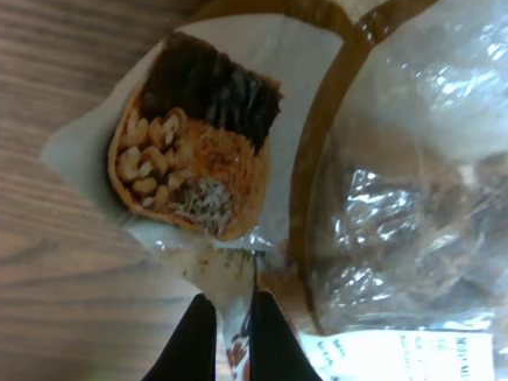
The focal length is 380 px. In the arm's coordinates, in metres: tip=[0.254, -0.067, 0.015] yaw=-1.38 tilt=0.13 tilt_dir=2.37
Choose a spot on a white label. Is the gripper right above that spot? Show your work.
White label: pixel (361, 359)
Spot straight below the gripper: (235, 246)
Offset right in the picture ≈ 0.042 m
Offset up in the picture ≈ -0.034 m
Picture right, in the arm's axes = (cos(yaw), sin(yaw)) = (cos(-1.38), sin(-1.38)) = (0.190, -0.982)
Picture up, in the arm's axes = (-sin(yaw), cos(yaw)) = (0.982, 0.190)
Move = offset right × picture right + offset up × picture up = 0.042 × (0.190, -0.982) + (-0.034) × (0.982, 0.190) = (-0.025, -0.048) m
New position = tip + move = (0.254, -0.067) + (-0.025, -0.048) = (0.229, -0.115) m
Length of the move = √((-0.025)² + (-0.048)²) = 0.054 m
Lined up (within 0.02 m)? 0.054 ≥ 0.02, so no
